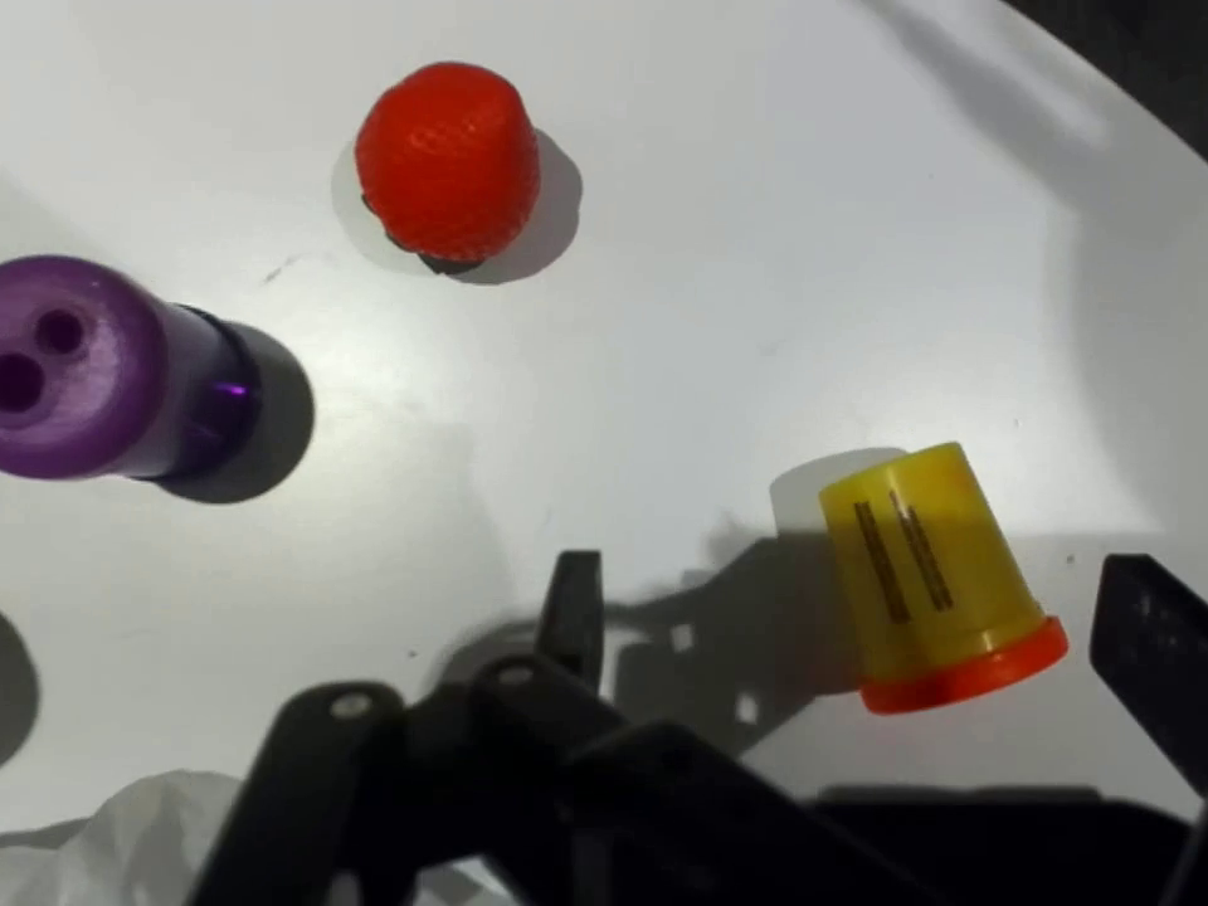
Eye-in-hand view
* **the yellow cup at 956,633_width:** 4.0 centimetres.
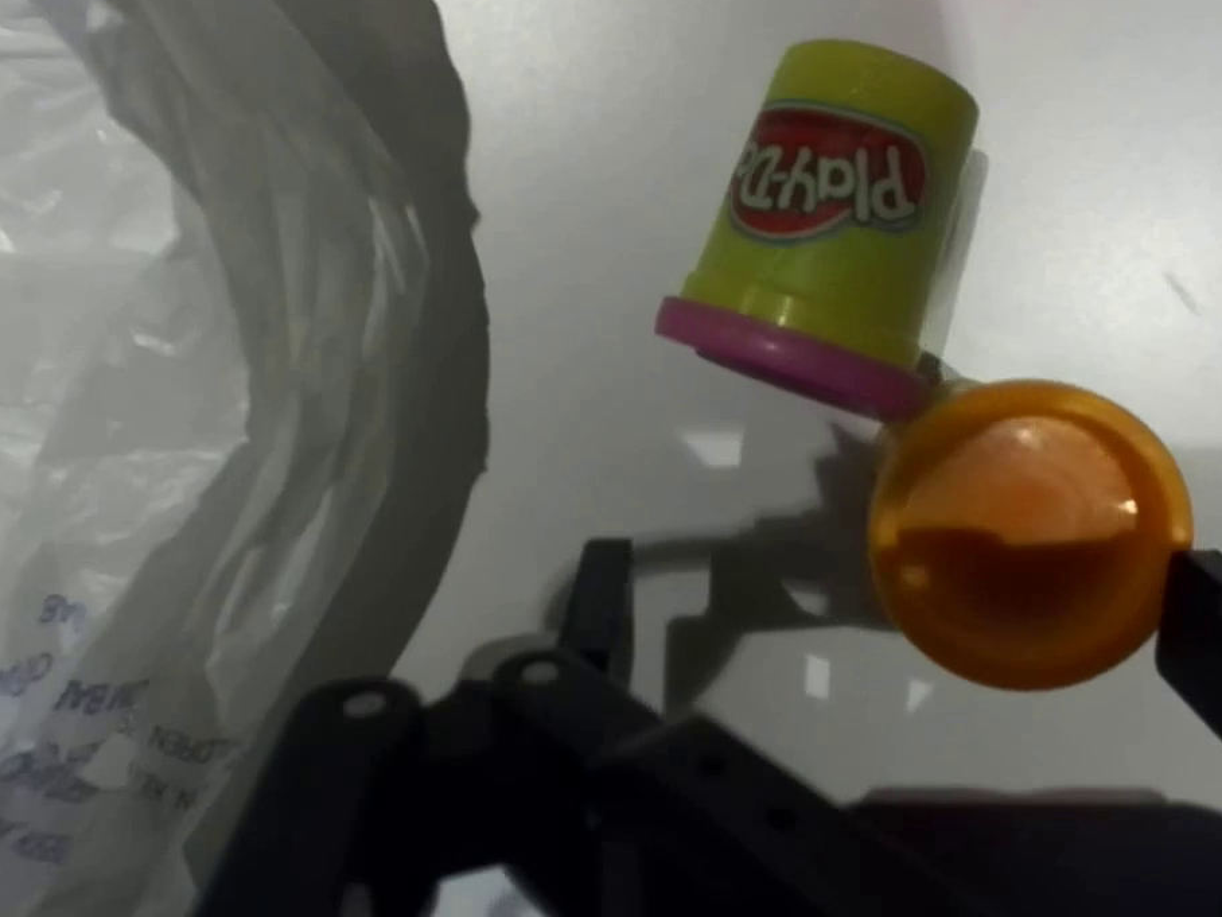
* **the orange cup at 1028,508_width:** 4.8 centimetres.
